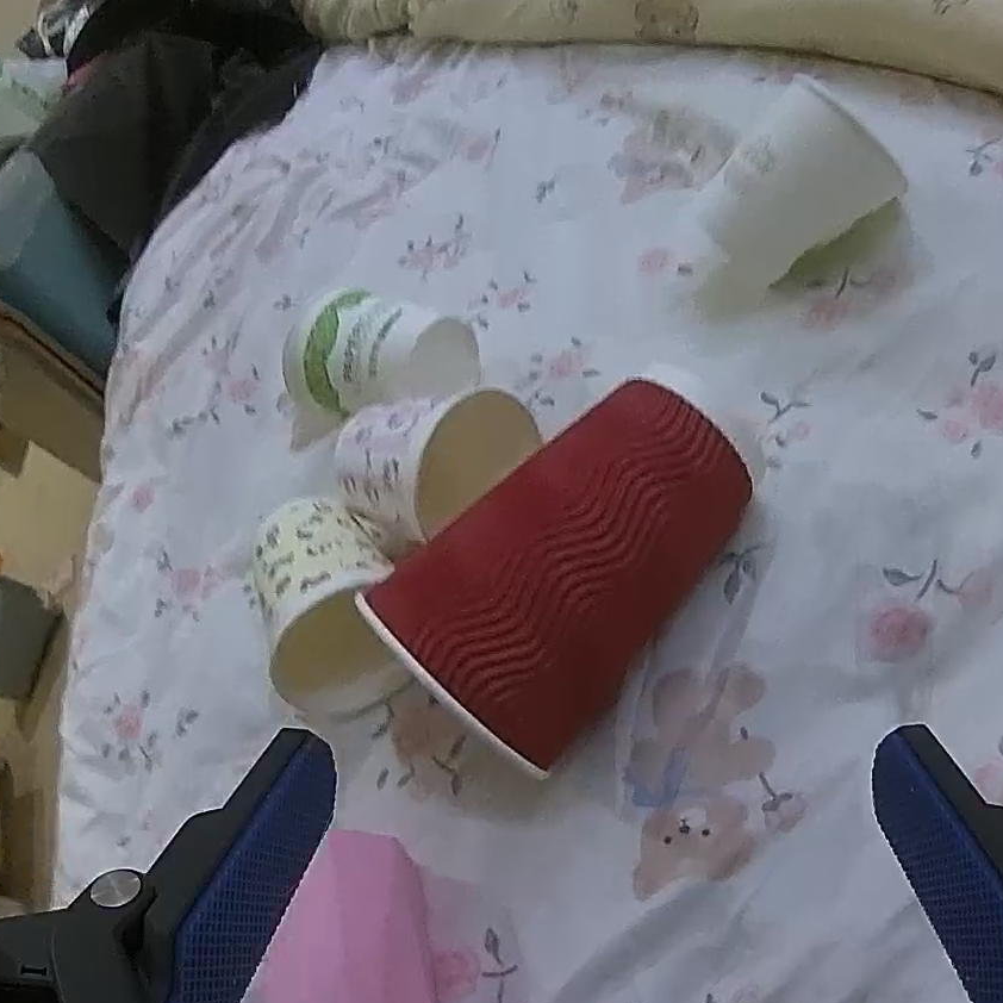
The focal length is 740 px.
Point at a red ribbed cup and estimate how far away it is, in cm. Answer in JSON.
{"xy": [529, 605], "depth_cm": 21.0}
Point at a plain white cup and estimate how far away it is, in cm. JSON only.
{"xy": [808, 175], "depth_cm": 26.5}
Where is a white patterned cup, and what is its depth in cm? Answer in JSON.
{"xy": [318, 552], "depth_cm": 26.7}
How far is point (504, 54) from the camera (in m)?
0.531
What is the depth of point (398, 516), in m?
0.272
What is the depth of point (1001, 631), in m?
0.210
